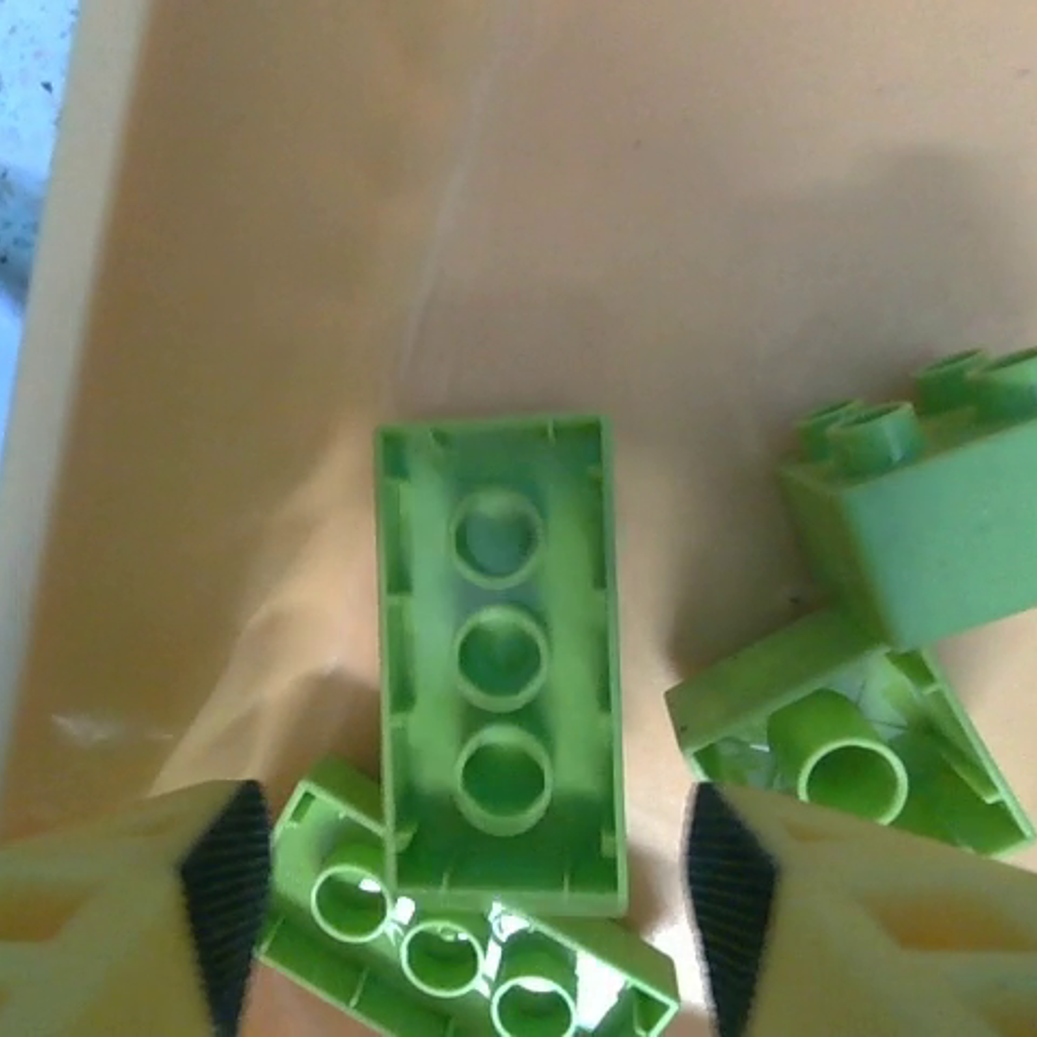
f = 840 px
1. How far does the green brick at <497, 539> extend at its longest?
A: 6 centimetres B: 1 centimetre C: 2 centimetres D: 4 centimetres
A
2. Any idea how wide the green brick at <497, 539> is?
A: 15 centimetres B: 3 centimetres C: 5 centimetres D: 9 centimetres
B
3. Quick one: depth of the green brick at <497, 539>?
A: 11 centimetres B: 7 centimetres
A
